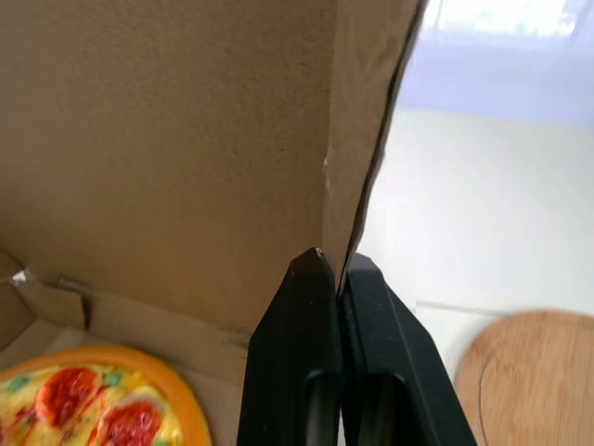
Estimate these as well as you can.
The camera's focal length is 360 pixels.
* **line length the surface at (139, 70) to the surface at (107, 309):** 20 cm
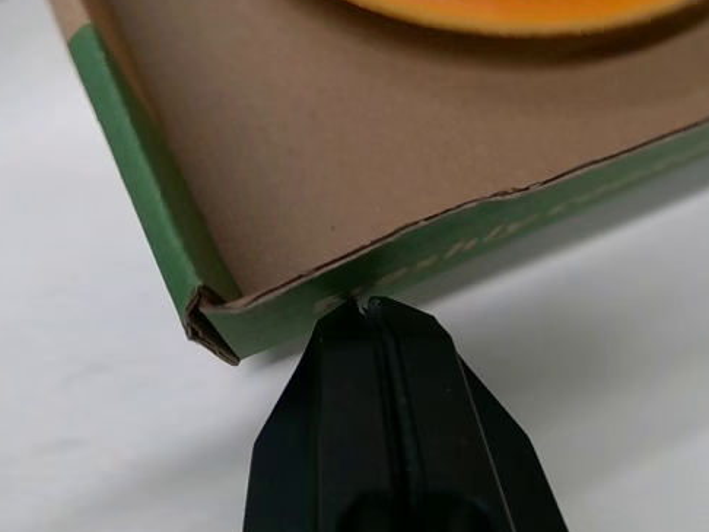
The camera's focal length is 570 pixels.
* **line length the surface at (575, 110) to the surface at (293, 181):** 7 cm
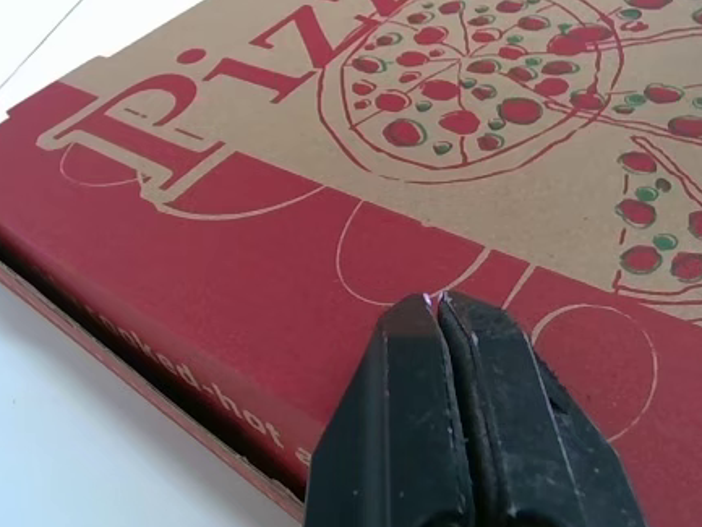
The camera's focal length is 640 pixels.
* **line length the surface at (310, 320) to the surface at (665, 402):** 6 cm
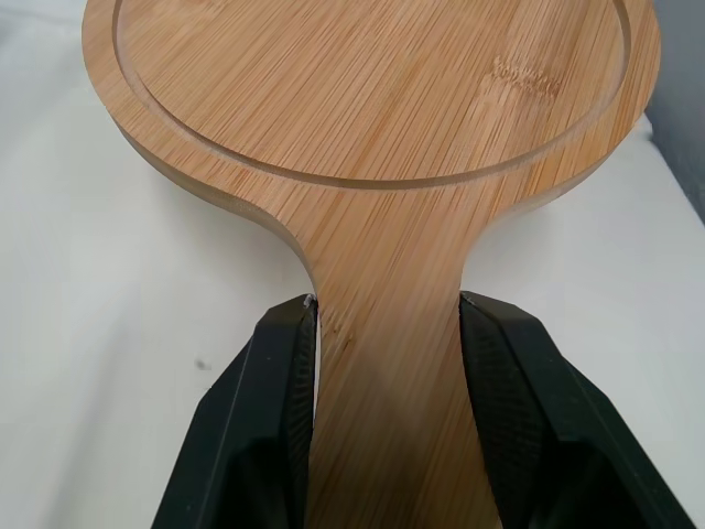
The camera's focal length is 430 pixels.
* **line length the surface at (182, 276) to the surface at (513, 190):** 13 cm
